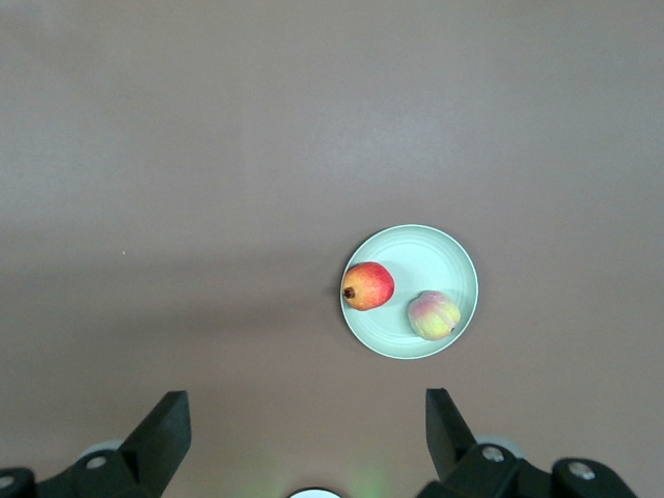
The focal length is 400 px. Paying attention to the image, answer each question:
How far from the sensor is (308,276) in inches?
26.28

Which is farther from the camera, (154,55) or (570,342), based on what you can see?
(570,342)

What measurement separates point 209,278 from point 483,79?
1.789 feet

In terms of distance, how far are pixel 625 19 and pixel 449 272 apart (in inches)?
18.72

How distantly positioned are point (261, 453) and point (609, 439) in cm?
62.7

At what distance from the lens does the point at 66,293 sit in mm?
661

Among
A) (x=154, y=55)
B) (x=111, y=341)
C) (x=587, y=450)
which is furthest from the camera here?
(x=587, y=450)

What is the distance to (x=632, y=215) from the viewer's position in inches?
26.09

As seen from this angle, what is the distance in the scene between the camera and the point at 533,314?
0.68 meters

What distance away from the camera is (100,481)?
0.313 ft

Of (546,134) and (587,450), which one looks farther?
(587,450)

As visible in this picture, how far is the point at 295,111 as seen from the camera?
0.63 meters

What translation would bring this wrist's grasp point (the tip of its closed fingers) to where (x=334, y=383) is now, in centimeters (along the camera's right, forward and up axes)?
(1.1, 53.1, -17.0)

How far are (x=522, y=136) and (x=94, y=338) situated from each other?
2.566ft

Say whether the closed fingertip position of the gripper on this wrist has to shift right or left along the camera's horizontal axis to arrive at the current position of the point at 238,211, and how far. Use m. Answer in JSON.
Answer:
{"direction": "left", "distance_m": 0.145}

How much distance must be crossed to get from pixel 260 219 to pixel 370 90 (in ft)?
0.88

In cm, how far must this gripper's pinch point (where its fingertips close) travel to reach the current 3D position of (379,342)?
52.0

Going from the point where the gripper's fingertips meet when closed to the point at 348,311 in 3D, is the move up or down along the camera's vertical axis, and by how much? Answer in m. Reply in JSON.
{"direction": "down", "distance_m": 0.040}

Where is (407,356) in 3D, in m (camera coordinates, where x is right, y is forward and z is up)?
(0.120, 0.664, -0.175)

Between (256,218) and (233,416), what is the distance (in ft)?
1.15

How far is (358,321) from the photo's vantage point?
2.173 feet

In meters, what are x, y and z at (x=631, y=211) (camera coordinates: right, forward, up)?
(0.494, 0.662, 0.066)

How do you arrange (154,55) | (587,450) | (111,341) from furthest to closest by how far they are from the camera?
(587,450) → (111,341) → (154,55)

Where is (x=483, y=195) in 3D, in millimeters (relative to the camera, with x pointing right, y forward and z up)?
(244, 654, 90)

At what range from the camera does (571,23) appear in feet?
2.03

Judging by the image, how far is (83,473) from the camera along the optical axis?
9.9 cm

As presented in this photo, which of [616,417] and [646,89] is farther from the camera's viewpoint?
[616,417]
